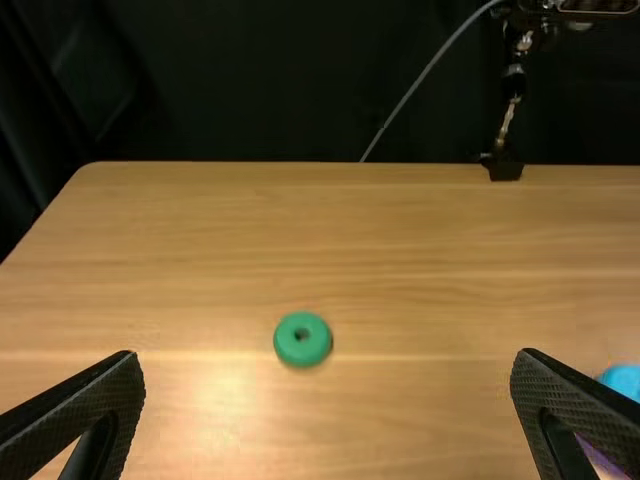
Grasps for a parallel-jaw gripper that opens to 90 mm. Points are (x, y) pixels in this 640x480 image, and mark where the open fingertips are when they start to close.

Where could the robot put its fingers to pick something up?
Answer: [[264, 345], [340, 339]]

